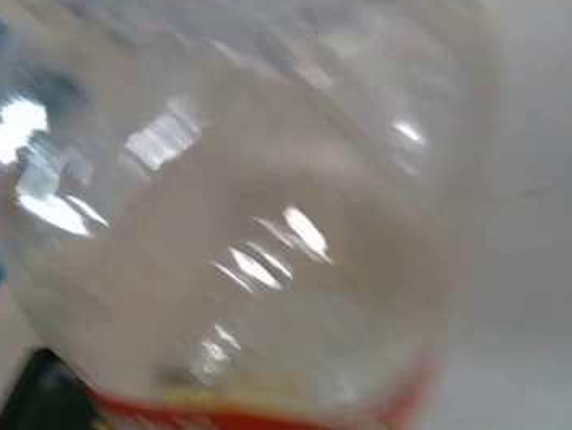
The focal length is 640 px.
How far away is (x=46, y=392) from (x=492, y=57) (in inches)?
18.17

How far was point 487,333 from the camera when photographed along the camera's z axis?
42.8 cm

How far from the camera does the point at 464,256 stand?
0.47 metres

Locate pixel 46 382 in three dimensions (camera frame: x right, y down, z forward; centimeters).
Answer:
(-7.5, 5.2, 20.4)

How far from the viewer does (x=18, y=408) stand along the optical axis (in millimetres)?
196

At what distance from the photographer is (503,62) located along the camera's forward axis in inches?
20.71

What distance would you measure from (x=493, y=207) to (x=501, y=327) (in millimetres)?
92

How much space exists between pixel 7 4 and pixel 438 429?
0.62 metres

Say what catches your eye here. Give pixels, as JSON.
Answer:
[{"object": "blurry bottle", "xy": [230, 214]}]

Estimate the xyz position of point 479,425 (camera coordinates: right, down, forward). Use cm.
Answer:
(12.0, 13.1, 40.4)

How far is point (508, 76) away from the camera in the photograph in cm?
51.4

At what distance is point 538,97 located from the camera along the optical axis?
0.48m

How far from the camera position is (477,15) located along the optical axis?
57.1cm

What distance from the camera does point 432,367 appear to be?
1.458 ft

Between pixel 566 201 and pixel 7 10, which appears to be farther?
pixel 7 10

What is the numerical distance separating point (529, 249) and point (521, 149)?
0.278 feet
